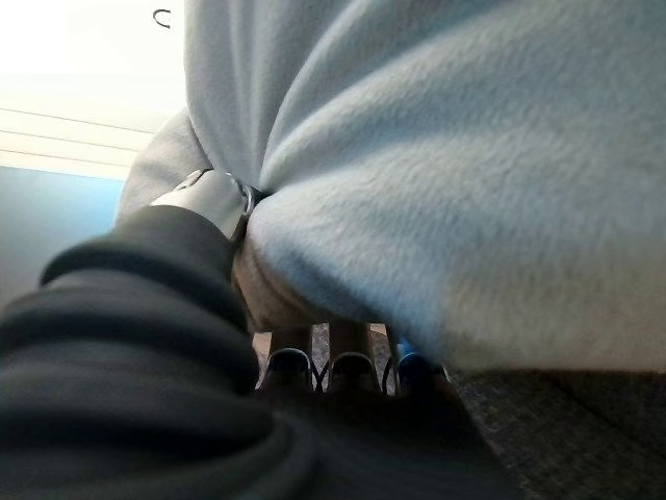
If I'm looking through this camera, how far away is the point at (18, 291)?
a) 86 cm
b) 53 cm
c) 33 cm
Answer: b
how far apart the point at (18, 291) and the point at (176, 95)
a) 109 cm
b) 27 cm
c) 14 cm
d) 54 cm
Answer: a
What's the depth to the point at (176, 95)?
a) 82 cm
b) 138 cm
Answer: b
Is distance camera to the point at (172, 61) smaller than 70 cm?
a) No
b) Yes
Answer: a
